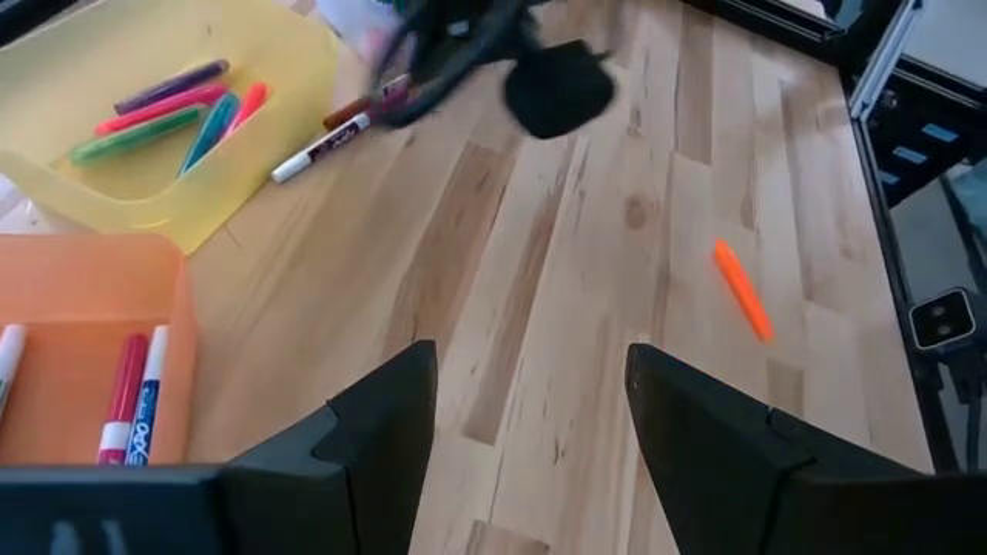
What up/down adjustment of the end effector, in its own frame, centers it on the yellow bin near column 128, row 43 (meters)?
It's 0.093 meters up.

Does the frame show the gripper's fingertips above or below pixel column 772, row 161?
The gripper's fingertips appear below pixel column 772, row 161 in the frame.

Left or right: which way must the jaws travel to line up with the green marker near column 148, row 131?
Looks like left.

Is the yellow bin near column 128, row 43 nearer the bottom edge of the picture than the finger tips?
No.

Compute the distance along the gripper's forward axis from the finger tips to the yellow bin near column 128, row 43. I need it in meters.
Something like 0.265 meters.

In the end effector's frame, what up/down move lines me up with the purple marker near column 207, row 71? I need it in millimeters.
It's 77 millimeters up.

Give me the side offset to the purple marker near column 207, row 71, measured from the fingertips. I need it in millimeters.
That's 223 millimeters to the left.

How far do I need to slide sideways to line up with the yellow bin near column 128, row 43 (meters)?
Roughly 0.256 meters to the left.

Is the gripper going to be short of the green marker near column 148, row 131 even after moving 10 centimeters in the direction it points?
Yes

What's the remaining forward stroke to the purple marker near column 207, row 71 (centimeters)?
Approx. 29.6 centimeters.

